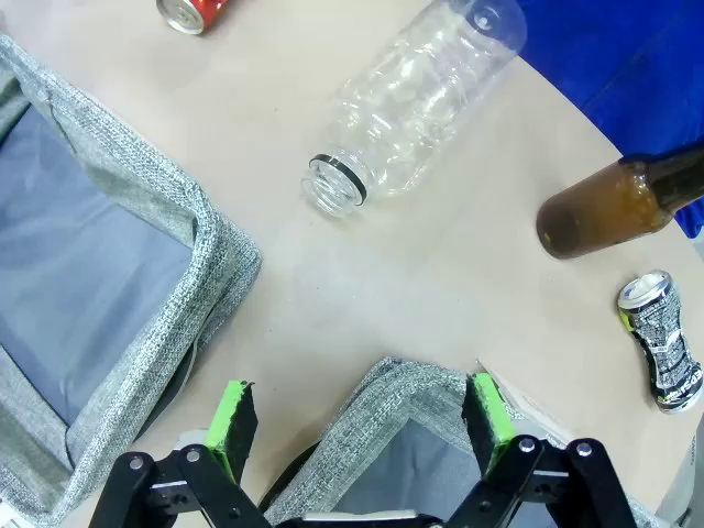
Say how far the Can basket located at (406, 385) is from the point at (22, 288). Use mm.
282 mm
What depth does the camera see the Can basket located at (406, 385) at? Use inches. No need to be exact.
7 in
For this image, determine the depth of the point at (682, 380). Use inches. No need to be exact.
10 in
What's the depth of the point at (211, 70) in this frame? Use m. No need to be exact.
0.28 m
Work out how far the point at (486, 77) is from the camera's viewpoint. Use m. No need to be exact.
0.32 m
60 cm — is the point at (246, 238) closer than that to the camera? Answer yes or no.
Yes
